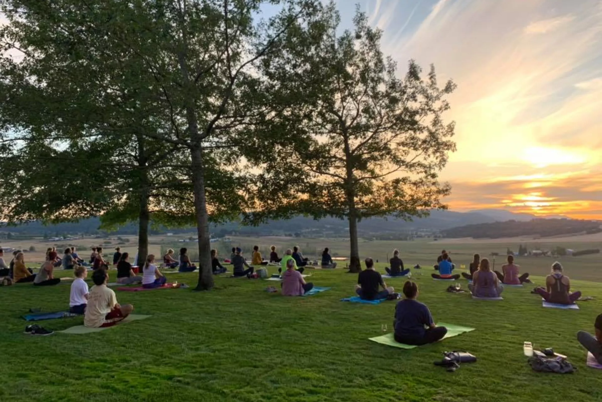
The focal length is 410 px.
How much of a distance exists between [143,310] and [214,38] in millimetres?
10528

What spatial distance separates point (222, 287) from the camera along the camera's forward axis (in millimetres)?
17156

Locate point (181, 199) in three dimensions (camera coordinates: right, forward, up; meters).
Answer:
(-7.18, 24.73, 0.07)

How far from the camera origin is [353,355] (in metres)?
7.30

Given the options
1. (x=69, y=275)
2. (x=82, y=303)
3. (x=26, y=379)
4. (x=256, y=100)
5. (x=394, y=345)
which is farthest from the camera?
(x=69, y=275)

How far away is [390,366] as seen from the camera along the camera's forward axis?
6.63 meters

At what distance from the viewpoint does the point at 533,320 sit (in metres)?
10.3

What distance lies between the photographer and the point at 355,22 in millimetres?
22719

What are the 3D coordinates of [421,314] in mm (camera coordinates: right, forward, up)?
(2319, 7973, -2193)

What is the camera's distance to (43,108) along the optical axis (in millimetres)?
13594

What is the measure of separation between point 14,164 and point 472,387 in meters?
16.0

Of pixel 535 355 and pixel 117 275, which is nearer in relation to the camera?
pixel 535 355

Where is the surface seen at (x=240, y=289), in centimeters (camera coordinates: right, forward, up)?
(-240, 1645, -353)

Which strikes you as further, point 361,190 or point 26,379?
point 361,190

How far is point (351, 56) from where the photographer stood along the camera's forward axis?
2234cm

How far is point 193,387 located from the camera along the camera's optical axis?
583 cm

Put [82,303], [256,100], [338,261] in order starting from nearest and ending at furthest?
1. [82,303]
2. [256,100]
3. [338,261]

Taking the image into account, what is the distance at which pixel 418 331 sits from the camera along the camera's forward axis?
785 cm

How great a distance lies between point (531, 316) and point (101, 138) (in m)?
17.0

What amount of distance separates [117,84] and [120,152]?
904 centimetres

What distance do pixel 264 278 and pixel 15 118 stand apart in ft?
39.2

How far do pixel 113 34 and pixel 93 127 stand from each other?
123 inches

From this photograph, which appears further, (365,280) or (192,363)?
(365,280)
